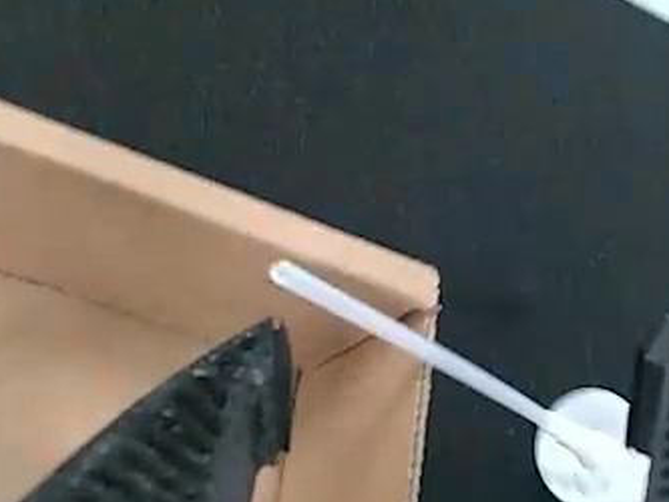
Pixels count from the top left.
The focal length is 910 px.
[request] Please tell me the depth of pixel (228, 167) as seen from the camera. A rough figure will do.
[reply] 0.18m
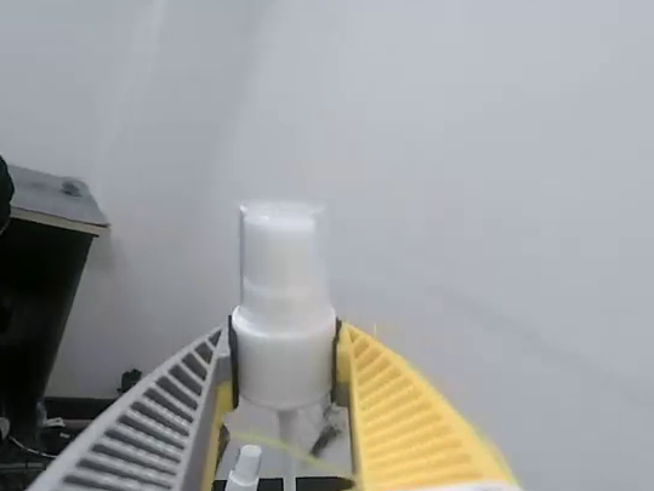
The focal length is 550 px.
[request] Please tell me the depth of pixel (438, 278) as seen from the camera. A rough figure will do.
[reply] 0.81m
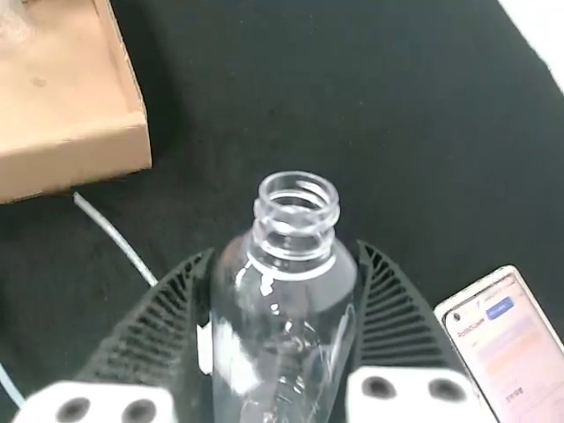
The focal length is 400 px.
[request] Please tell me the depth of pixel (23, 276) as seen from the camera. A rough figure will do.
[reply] 0.21m
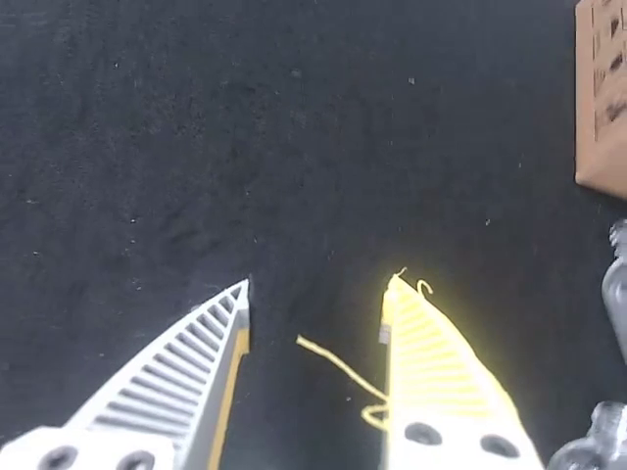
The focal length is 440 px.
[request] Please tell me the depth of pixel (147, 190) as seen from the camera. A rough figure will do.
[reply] 0.21m
